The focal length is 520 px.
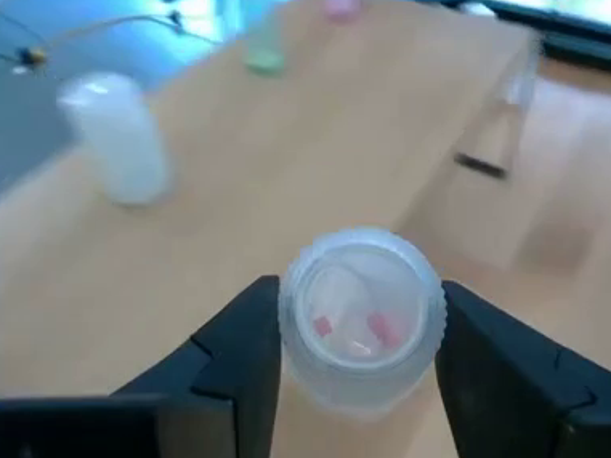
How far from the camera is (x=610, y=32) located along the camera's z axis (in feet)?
1.886

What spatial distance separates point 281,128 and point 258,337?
0.241 metres

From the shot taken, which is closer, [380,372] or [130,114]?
[380,372]

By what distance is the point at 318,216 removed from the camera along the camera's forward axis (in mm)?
258

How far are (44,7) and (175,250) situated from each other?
114.90 inches

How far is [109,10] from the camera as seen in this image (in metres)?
2.540

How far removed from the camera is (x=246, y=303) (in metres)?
0.092

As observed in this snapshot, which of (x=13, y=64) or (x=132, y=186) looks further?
(x=13, y=64)

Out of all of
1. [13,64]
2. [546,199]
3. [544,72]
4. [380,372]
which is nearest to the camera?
[380,372]

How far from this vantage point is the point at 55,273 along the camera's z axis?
0.816 feet

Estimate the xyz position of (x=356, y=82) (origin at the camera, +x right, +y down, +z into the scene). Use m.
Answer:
(0.033, -0.094, 0.331)

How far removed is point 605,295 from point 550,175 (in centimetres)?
12.9

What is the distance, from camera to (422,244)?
0.426 meters

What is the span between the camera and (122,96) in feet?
0.781

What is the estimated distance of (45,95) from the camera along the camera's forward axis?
2110 mm

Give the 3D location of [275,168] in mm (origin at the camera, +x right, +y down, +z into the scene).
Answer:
(-16, -33, 284)

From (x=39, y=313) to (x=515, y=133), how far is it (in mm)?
443

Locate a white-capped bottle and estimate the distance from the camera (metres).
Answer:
(360, 317), 0.098 metres
